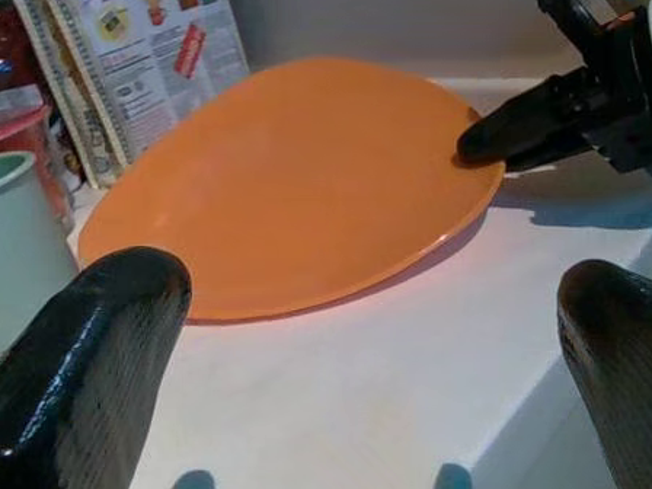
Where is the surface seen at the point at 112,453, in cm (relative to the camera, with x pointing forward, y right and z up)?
(7.4, -2.7, -2.6)

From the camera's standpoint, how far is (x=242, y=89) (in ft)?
1.375

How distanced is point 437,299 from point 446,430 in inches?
2.87

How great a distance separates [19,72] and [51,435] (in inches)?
18.48

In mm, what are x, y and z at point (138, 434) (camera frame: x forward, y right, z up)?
(84, -26, -27)

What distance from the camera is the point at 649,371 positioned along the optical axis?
0.075 m

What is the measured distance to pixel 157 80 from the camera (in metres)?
0.453

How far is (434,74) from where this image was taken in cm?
42.8

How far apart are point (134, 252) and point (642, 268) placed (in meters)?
0.241

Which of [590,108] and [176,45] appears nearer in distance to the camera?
[590,108]

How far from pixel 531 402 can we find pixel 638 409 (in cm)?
13.1

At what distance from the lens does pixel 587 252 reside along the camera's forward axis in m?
0.261

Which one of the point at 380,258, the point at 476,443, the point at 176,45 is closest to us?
the point at 476,443

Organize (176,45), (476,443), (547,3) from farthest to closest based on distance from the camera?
(176,45) → (547,3) → (476,443)

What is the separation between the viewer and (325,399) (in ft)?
0.705

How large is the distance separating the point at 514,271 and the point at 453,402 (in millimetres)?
82

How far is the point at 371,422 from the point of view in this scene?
20.1 cm

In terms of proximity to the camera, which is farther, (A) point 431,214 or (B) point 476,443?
(A) point 431,214

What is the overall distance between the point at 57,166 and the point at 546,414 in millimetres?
369

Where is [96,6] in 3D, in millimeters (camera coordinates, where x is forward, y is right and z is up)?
(410, -161, 168)

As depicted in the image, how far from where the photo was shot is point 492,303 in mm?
244

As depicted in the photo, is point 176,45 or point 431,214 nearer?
point 431,214

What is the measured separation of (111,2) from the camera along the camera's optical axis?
16.39 inches
